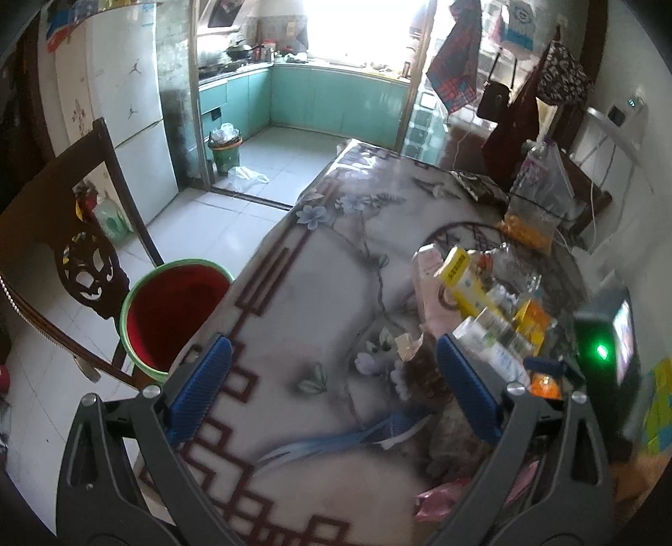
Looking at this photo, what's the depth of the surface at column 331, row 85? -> approximately 6.9 ft
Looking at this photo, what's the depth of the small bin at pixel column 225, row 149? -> approximately 5.4 ft
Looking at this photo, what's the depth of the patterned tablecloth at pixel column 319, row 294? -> approximately 1.1 ft
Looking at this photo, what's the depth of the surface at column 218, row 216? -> approximately 5.0 ft
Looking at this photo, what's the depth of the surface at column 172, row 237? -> approximately 4.4 ft
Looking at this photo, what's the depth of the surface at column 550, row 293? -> approximately 1.3 ft
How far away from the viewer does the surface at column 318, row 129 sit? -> approximately 8.3 ft
